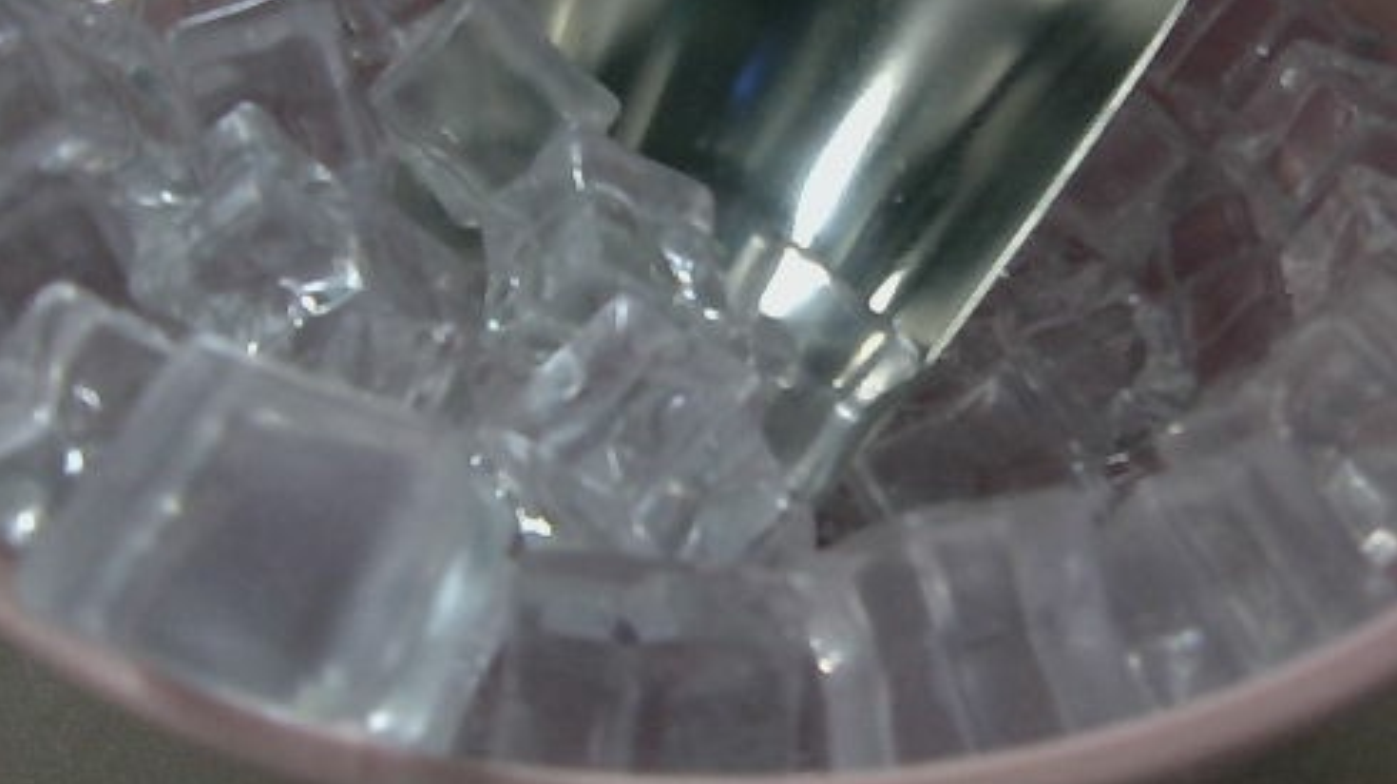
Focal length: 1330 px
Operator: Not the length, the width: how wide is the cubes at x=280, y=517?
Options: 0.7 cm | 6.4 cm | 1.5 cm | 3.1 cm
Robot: 3.1 cm
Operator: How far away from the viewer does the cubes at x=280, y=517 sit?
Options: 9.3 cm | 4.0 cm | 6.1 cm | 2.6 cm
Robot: 9.3 cm
